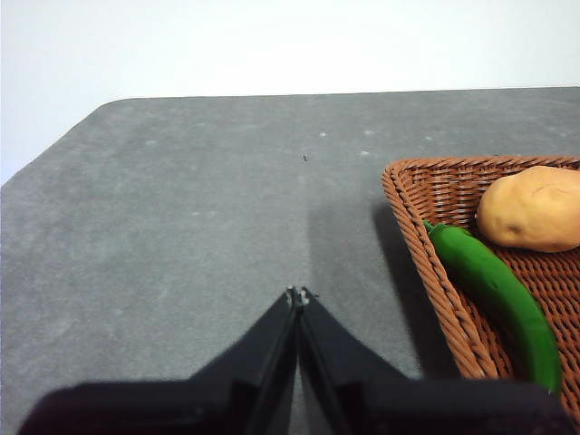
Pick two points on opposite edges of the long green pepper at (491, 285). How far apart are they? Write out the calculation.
Actual span ≈ 12.4 cm
Opposite edges: (446, 225), (561, 380)
Span in the image = √((561 - 446)² + (380 - 225)²) = 193 px
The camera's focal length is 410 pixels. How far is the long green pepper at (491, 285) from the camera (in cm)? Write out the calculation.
Distance = focal length · actual span / span in the image = 410 · 12.4 / 193 = 26.3 cm
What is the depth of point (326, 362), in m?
0.085
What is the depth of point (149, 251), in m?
0.358
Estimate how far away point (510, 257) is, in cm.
32.0
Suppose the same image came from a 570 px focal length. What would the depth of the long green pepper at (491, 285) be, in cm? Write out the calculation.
Distance = focal length · actual span / span in the image = 570 · 12.4 / 193 = 36.6 cm
